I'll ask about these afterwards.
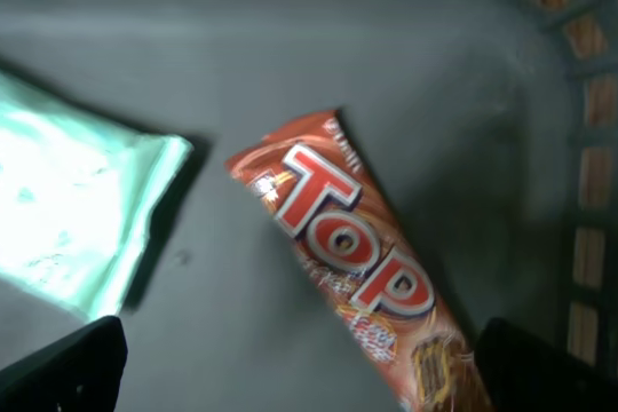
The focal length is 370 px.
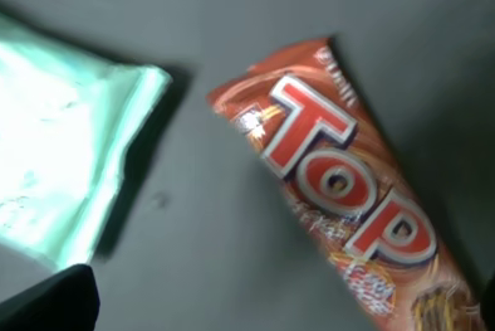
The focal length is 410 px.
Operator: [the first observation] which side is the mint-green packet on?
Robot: left
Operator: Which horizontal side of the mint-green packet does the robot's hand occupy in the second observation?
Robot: right
